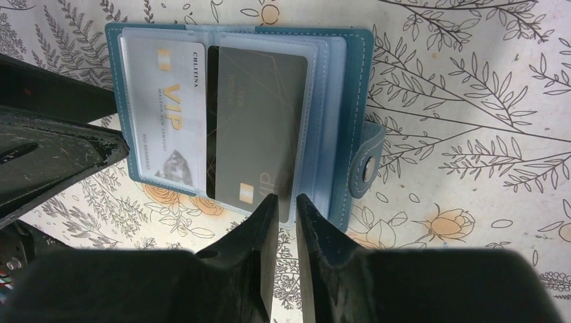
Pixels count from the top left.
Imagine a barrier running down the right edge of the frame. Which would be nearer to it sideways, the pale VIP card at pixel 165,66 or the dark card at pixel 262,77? The dark card
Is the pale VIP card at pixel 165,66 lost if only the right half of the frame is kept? Yes
